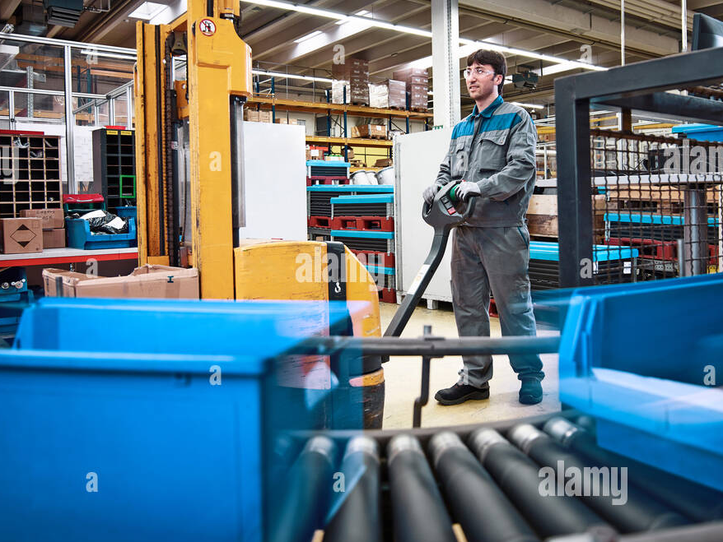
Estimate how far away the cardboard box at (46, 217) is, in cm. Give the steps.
Edges: (19, 216), (64, 214)
True size ~ 37.5 cm
Size in the image = sqrt((64 - 19)**2 + (216 - 214)**2) = 45 px
Focal length ~ 660 px
Distance from the camera = focal length * true size / size in the image = 660 * 37.5 / 45 = 550.0 cm
